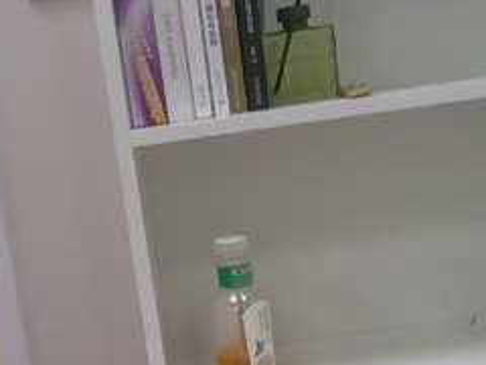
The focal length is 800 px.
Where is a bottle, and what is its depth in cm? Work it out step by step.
Pixel: (241, 317)
Edges: (214, 324), (271, 318)
Apparent size = √((271 − 214)² + (324 − 318)²) = 57 px
Physical size ≈ 6.7 cm
Depth = focal length × physical size ÷ apparent size = 800 × 6.7 ÷ 57 = 94.0 cm
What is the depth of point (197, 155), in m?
1.119
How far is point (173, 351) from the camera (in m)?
1.172
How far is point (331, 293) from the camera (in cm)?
115.6
